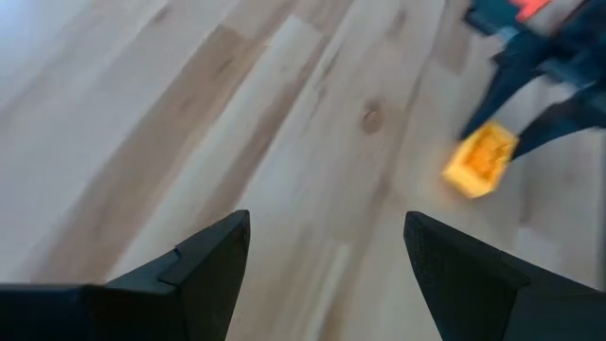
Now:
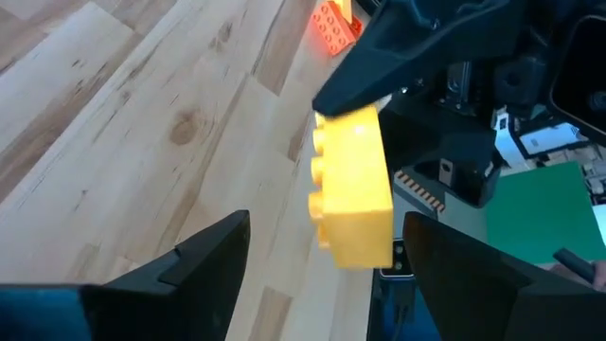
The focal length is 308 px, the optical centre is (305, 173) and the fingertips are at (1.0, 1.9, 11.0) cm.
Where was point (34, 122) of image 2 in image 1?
[261, 122]
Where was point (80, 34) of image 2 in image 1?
[285, 44]
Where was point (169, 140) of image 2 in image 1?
[361, 130]
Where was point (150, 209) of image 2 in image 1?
[351, 194]
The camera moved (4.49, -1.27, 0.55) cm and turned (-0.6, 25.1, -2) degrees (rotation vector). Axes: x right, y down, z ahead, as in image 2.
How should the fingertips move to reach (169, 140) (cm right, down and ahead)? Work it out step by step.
In image 1: (361, 130)
Lens distortion: small
Corrected for the turn = (361, 130) rotated by (0.6, -25.1, 2) degrees = (225, 126)
Parallax in x = 225 - 169 = 56 px
Pixels from centre = 225 - 305 = -80 px
Depth = (focal length * move right - pixels from centre * move ahead) / parallax = (308 * 4.49 - (-80) * 0.55) / 56 = (1382.92 - (-44)) / 56 = 1426.92 / 56 = 25.5 cm
Right of the camera = (x - centre x) * depth / focal length = (169 - 305) * 25.5 / 308 = -11.3 cm
Down from the camera = (y - centre y) * depth / focal length = (140 - 173) * 25.5 / 308 = -2.7 cm
Offset = (right, down, depth) - fingertips = (-11.3, -2.7, 25.5) - (1.0, 1.9, 11.0) = (-12.3, -4.6, 14.5) cm
Would closing now pinch that exact spot? no
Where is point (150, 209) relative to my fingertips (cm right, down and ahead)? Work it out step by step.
In image 1: (351, 194)
Lens distortion: small
Corrected for the turn = (351, 194) rotated by (0.6, -25.1, 2) degrees = (212, 191)
Parallax in x = 212 - 150 = 62 px
Pixels from centre = 212 - 305 = -93 px
Depth = (focal length * move right - pixels from centre * move ahead) / parallax = (308 * 4.49 - (-93) * 0.55) / 62 = (1382.92 - (-51.15)) / 62 = 1434.07 / 62 = 23.1 cm
Right of the camera ≈ -11.8 cm
Down from the camera ≈ 2.7 cm
Offset = (right, down, depth) - fingertips = (-11.8, 2.7, 23.1) - (1.0, 1.9, 11.0) = (-12.8, 0.8, 12.1) cm
Would closing now pinch that exact spot? no
